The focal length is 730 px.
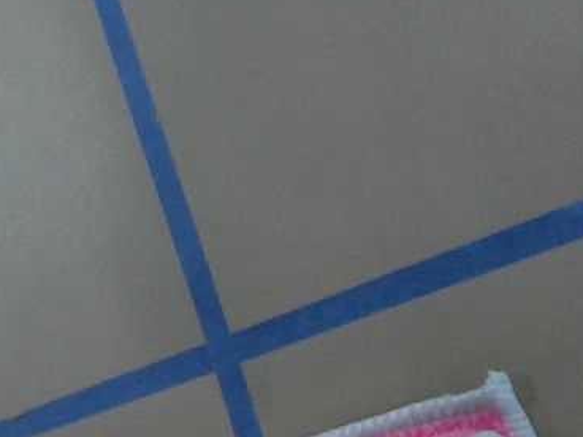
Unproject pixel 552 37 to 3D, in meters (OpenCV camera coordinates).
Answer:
(0.074, -0.052, 0.201)

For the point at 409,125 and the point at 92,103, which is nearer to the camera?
the point at 409,125

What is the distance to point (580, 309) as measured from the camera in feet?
0.647

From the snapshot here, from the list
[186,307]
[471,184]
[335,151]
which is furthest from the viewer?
[186,307]

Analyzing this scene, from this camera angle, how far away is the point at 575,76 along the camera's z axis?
0.649 ft

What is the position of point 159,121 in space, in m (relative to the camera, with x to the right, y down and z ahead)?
(-0.046, -0.034, 0.263)

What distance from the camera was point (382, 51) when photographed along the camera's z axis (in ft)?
0.736

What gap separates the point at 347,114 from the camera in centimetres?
23.0

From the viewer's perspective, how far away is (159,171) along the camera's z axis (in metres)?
0.262

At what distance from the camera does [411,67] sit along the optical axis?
0.722 ft

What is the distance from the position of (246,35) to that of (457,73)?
0.074 meters

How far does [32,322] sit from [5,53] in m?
0.104

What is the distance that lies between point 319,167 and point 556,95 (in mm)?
77

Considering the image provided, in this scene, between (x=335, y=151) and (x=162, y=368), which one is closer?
(x=335, y=151)

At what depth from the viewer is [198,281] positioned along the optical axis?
254mm

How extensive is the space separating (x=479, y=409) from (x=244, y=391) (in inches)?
3.12

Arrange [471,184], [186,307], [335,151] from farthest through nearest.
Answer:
[186,307]
[335,151]
[471,184]

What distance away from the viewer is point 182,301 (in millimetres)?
257

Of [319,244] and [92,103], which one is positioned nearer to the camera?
[319,244]

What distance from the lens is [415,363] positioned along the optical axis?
0.720ft

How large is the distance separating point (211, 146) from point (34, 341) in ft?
0.344

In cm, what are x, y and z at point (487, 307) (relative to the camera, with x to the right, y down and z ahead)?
(5.7, 2.6, 20.9)

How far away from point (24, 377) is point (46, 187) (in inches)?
2.85
